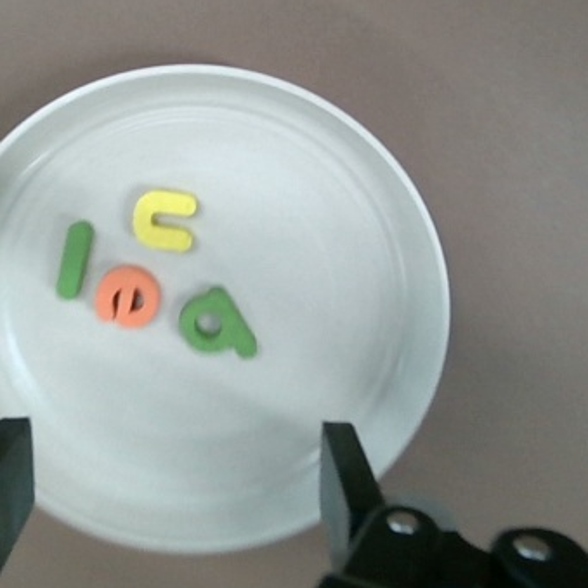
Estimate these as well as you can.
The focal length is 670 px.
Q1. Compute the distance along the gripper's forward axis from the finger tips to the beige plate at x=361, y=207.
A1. approx. 10.5 centimetres

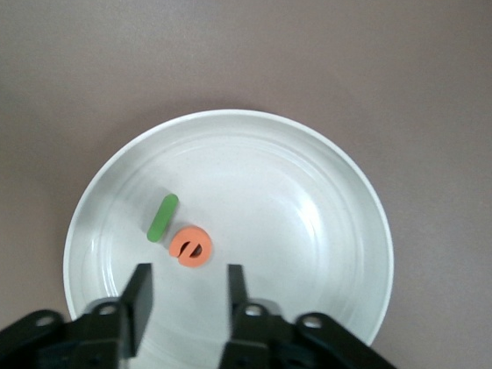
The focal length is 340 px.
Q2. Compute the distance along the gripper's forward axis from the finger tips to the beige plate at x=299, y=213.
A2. approx. 5.8 centimetres

